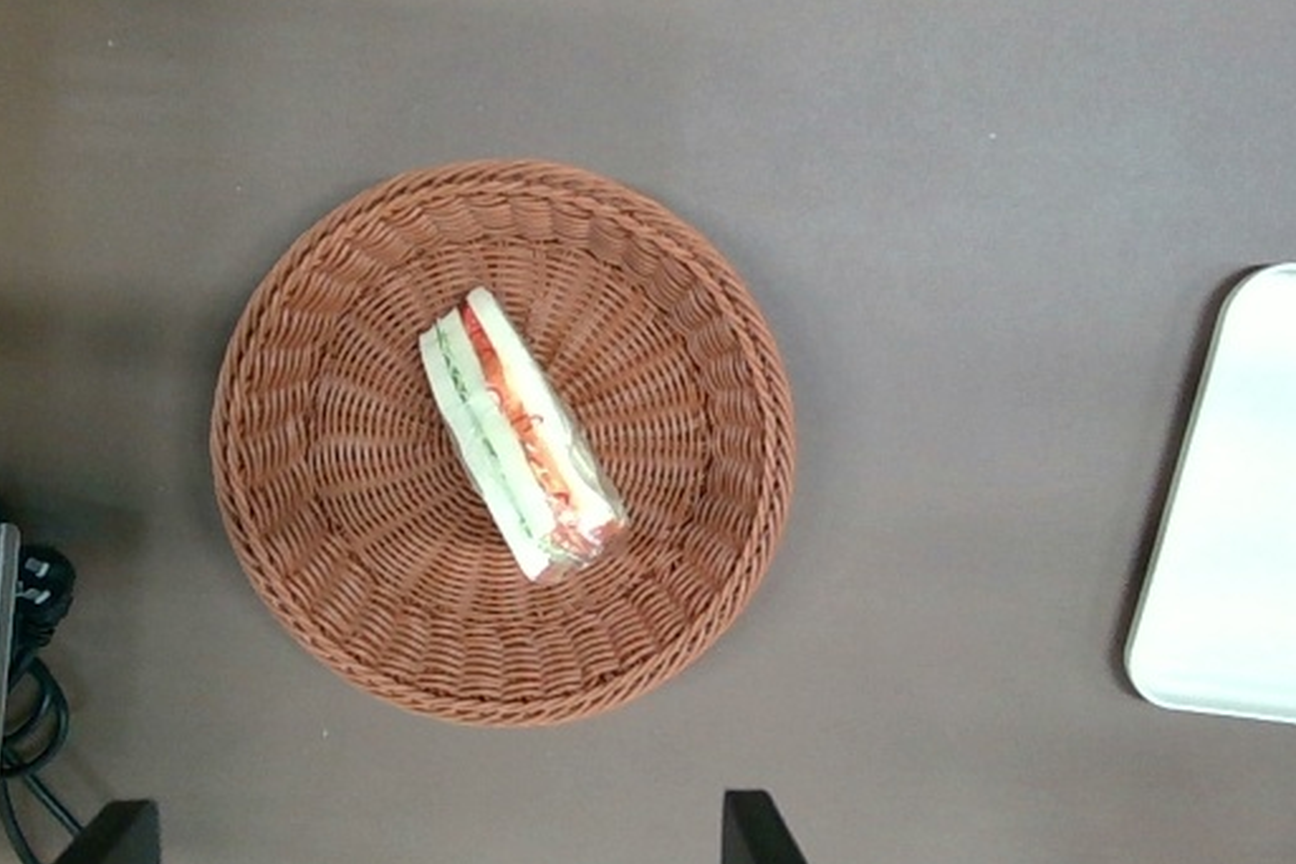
Measured across, the basket comes to 0.295 meters.
The depth of the sandwich is 0.454 meters.
The straight-line distance between the sandwich at pixel x=519, y=438 and the basket at pixel x=324, y=463 is 0.142 meters.
